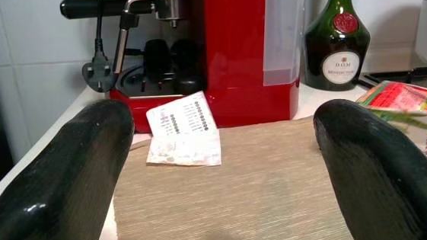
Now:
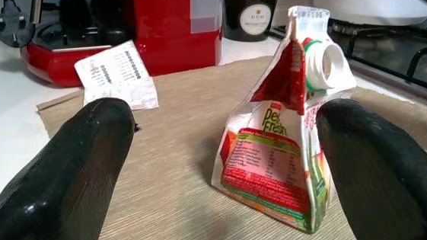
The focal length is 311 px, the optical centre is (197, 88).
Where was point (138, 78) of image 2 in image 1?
[206, 129]
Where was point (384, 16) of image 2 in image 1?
out of view
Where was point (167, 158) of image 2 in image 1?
[218, 230]
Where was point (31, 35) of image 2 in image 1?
[114, 82]
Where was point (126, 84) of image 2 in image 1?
[192, 135]
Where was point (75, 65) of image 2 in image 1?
[147, 113]
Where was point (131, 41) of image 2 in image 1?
[201, 92]
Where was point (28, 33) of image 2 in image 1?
[111, 80]
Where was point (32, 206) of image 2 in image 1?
on the gripper
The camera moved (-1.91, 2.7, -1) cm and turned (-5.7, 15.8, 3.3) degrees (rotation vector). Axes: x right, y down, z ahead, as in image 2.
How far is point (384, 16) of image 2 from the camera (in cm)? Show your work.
In image 1: out of view, so can't triangulate
Depth by eye ≈ 48.1 cm
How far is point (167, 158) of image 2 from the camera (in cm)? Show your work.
In image 1: (218, 230)
Lens distortion: small
With the camera's turn undone = (218, 230) rotated by (5.7, -15.8, -3.3) degrees = (139, 197)
Parallax in y = 197 − 158 = 39 px
Pixels from centre = 197 − 88 = 109 px
Depth = (focal length × move down − pixels from centre × move ahead) ÷ parallax = (311 × 2.7 − 109 × (-1)) ÷ 39 = (839.7 − (-109)) ÷ 39 = 948.7 ÷ 39 = 24.3 cm
